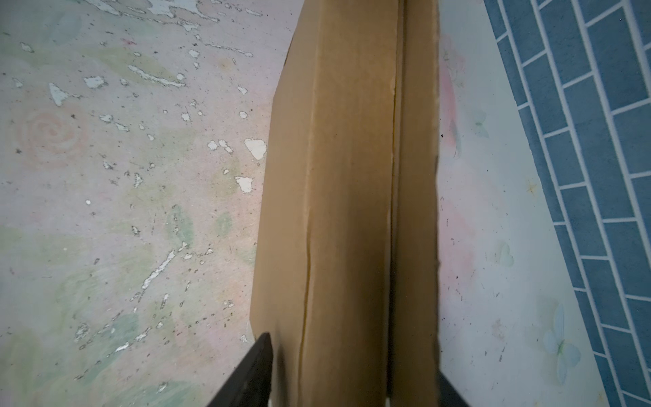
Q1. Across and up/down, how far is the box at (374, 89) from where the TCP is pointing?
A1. Right by 17 mm; up by 87 mm

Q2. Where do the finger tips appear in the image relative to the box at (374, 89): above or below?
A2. Below

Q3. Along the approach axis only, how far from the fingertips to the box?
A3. 33 mm

